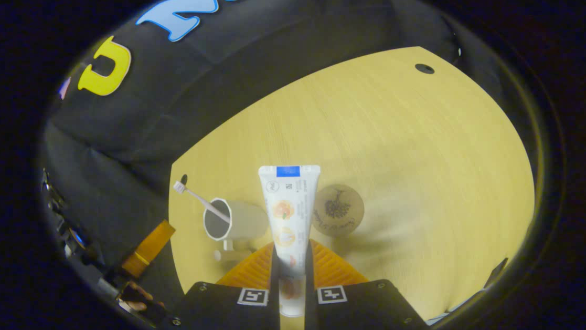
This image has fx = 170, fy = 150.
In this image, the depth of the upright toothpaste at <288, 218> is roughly 10.6 centimeters.
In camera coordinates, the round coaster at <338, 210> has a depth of 26.5 centimeters.
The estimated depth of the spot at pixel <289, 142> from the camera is 38.0 centimeters.
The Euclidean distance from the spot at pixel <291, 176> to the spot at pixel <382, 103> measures 32.2 centimeters.
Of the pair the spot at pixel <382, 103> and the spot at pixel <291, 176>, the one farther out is the spot at pixel <382, 103>.
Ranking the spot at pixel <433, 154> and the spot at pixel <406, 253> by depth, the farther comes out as the spot at pixel <433, 154>.
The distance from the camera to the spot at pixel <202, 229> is 40.1 centimeters.
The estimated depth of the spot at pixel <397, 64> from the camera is 32.2 centimeters.
